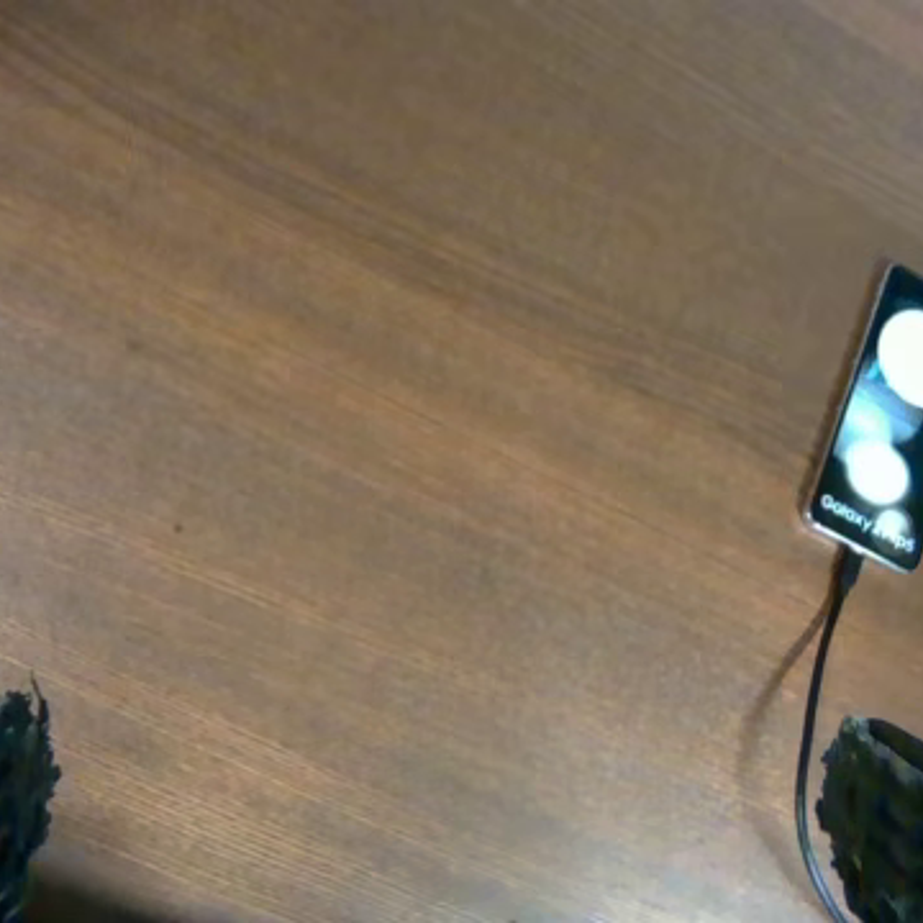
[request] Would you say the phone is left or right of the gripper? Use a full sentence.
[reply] With respect to the fingers, the phone is located on the right.
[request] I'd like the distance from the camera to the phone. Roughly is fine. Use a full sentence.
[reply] The depth of the phone is 18 inches.
